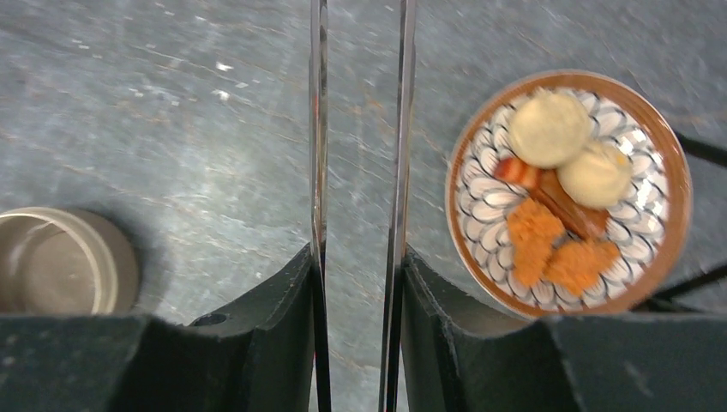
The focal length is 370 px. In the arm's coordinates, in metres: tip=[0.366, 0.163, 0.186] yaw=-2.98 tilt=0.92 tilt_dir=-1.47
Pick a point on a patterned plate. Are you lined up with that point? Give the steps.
Patterned plate: at (647, 227)
Going straight down, the gripper lands at: (345, 232)
Offset right in the image ≈ 0.262 m
Offset up in the image ≈ 0.003 m
Image right, in the arm's axes = (cos(yaw), sin(yaw)) = (cos(-2.98), sin(-2.98)) = (-0.987, -0.161)
Image up, in the arm's axes = (-sin(yaw), cos(yaw)) = (0.161, -0.987)
Move = offset right · image right + offset up · image up = 0.262 · (-0.987, -0.161) + 0.003 · (0.161, -0.987) = (-0.258, -0.045) m
New position = tip + move = (0.366, 0.163) + (-0.258, -0.045) = (0.108, 0.118) m
Distance to move = √((-0.258)² + (-0.045)²) = 0.262 m
Lined up (within 0.02 m)? 0.262 ≥ 0.02, so no
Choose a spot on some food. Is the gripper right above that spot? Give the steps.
Food: at (594, 176)
Going straight down, the gripper lands at: (345, 232)
Offset right in the image ≈ 0.191 m
Offset up in the image ≈ 0.043 m
Image right, in the arm's axes = (cos(yaw), sin(yaw)) = (cos(-2.98), sin(-2.98)) = (-0.987, -0.161)
Image up, in the arm's axes = (-sin(yaw), cos(yaw)) = (0.161, -0.987)
Move = offset right · image right + offset up · image up = 0.191 · (-0.987, -0.161) + 0.043 · (0.161, -0.987) = (-0.182, -0.073) m
New position = tip + move = (0.366, 0.163) + (-0.182, -0.073) = (0.184, 0.090) m
Distance to move = √((-0.182)² + (-0.073)²) = 0.196 m
Lined up (within 0.02 m)? 0.196 ≥ 0.02, so no
